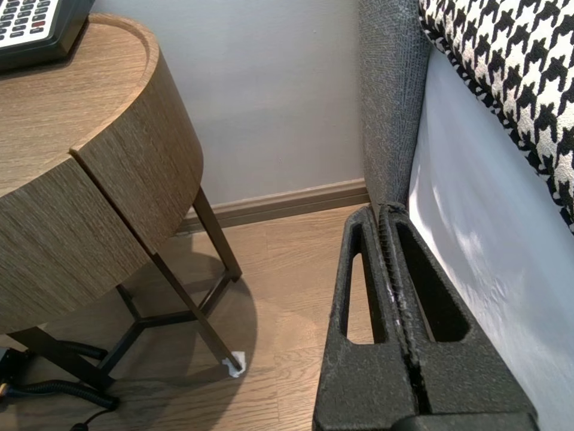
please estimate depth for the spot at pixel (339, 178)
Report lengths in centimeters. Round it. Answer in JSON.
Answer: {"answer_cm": 102}
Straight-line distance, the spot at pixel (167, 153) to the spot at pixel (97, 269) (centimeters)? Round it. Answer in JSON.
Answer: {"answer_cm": 14}
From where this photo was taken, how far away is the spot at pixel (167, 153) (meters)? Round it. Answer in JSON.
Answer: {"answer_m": 0.43}
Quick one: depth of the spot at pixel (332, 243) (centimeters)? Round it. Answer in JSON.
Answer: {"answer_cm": 103}
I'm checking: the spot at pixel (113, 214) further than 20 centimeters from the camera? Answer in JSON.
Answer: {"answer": true}
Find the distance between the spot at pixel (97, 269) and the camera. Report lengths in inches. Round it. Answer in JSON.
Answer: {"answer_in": 16}
